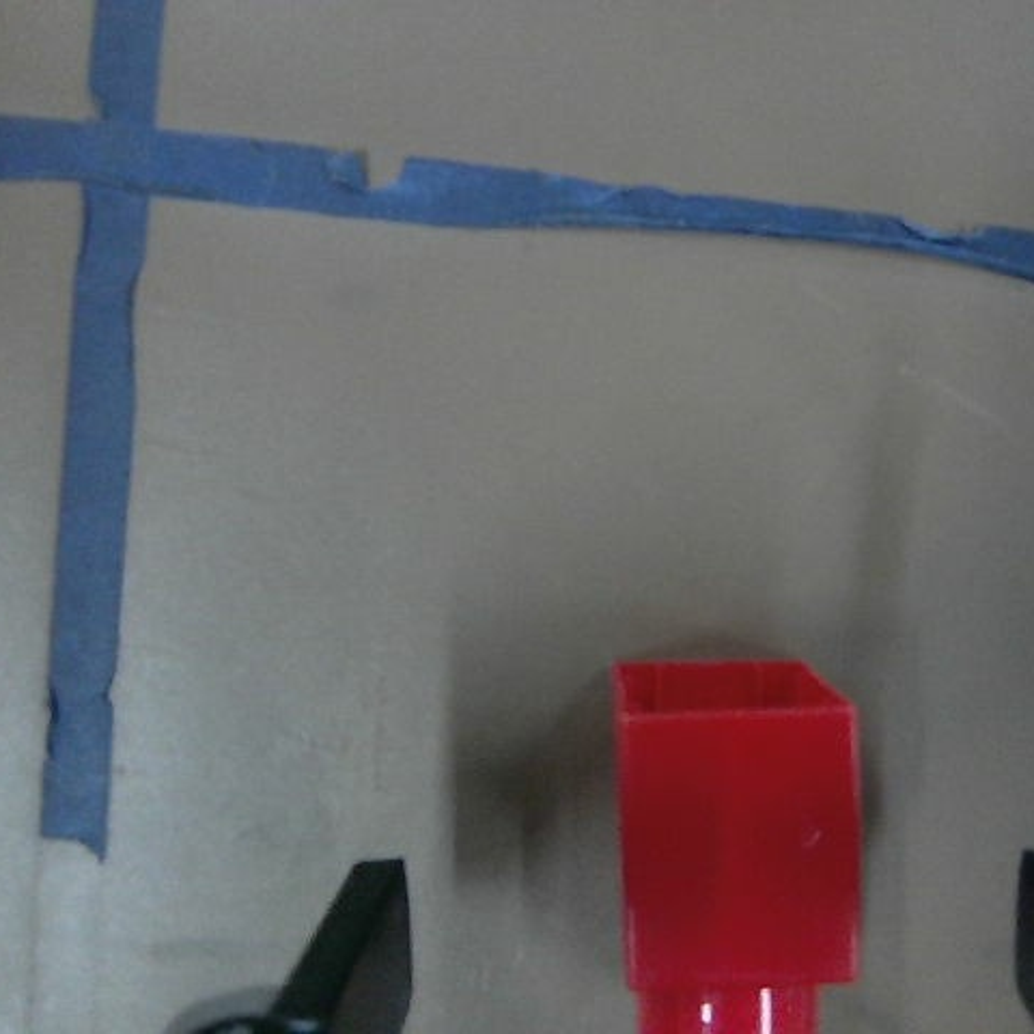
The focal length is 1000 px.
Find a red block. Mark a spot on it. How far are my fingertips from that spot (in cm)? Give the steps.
Where the fingertips would meet: pixel (707, 880), depth ≈ 16.0 cm
Red block: pixel (737, 748), depth ≈ 12.7 cm
Forward = object depth − fingertip depth = 12.7 − 16.0 = -3.3 cm
Right of the fingertips ≈ 0.1 cm
Down from the fingertips ≈ -2.9 cm
Distance = √(forward² + right² + down²) = √((-3.3)² + 0.1² + (-2.9)²) = 4.4 cm
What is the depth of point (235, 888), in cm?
15.6
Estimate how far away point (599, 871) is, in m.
0.159
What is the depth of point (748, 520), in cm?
15.6
